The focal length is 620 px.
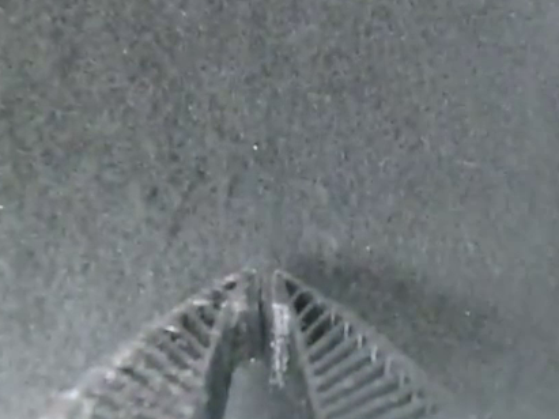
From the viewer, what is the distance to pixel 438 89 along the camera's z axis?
0.451 ft

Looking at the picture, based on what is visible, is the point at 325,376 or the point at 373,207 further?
the point at 373,207

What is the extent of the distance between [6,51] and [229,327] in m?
0.078

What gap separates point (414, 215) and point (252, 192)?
3.6cm

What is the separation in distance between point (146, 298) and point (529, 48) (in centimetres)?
10.2

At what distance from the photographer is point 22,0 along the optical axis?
135 mm

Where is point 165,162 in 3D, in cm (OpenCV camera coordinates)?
(-2.5, -1.0, 13.5)

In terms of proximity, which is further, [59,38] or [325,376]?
[59,38]

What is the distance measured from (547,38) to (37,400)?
137mm

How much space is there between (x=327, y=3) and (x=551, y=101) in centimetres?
5.6

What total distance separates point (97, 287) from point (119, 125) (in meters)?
0.035

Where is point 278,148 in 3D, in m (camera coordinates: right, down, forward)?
(0.000, -0.013, 0.136)

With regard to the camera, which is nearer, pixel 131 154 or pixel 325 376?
pixel 325 376

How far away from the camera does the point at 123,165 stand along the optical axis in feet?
0.443

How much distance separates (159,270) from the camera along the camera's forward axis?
0.135m

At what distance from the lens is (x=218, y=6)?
0.448 feet

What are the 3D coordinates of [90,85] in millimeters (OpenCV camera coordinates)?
(-41, -27, 135)

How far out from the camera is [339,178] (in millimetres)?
136

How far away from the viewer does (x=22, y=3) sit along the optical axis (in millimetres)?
135

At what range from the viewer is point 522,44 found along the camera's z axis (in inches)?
5.46

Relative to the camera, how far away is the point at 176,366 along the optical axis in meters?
0.102
